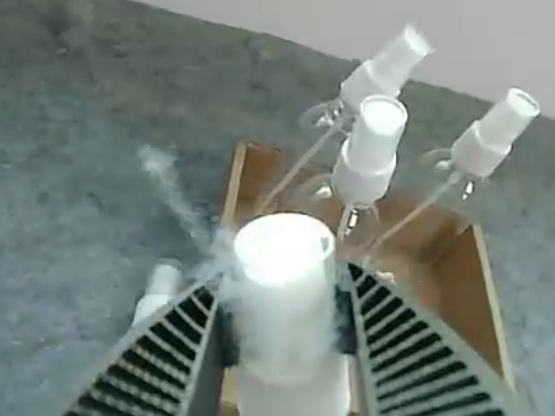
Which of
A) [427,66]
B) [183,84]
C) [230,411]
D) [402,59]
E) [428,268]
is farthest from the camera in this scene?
[427,66]

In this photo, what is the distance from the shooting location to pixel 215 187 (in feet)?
1.211

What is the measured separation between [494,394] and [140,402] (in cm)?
5.0

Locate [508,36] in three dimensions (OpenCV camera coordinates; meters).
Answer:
(0.192, -0.142, 0.519)

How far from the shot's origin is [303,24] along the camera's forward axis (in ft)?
1.618

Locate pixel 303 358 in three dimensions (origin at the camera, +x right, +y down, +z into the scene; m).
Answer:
(0.005, 0.028, 0.120)

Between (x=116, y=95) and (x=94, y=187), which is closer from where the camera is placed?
(x=94, y=187)

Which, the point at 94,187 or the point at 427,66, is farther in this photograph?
the point at 427,66

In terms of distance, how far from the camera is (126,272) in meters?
0.310

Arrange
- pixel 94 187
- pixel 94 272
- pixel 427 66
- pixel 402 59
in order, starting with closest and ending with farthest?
pixel 402 59, pixel 94 272, pixel 94 187, pixel 427 66

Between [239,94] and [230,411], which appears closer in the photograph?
[230,411]

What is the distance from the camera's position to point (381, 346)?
0.096 m

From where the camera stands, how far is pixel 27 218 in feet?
1.016

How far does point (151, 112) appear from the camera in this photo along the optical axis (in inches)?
15.39

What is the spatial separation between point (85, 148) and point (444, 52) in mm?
316

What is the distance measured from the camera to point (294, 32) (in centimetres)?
49.9

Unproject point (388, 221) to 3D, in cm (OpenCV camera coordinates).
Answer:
(6.4, 0.8, 36.4)

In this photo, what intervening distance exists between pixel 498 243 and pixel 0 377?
1.044ft

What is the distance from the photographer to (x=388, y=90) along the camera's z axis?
274mm

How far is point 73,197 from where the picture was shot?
1.075ft

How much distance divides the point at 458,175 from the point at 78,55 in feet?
0.818

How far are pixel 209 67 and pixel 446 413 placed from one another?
1.281ft

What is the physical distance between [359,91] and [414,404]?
0.683 feet
